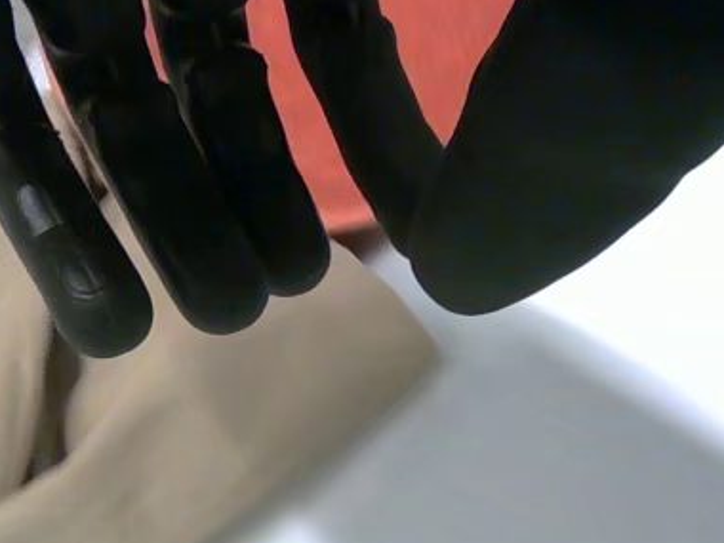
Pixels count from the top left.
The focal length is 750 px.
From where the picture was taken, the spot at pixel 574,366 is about 227 millimetres away.
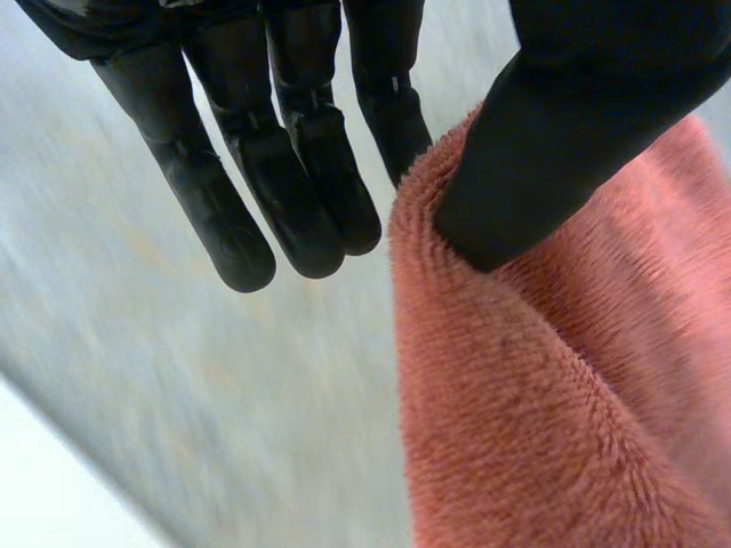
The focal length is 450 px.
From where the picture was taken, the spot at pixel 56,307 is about 543 millimetres away.
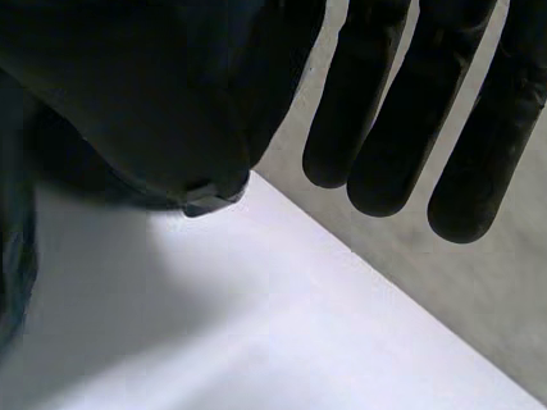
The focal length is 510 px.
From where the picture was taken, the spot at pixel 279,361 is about 413 millimetres away.
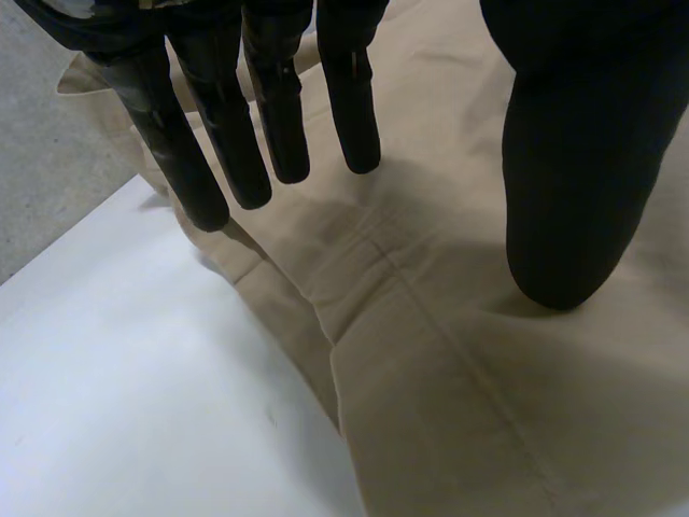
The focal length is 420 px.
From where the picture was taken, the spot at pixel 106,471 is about 164 millimetres away.
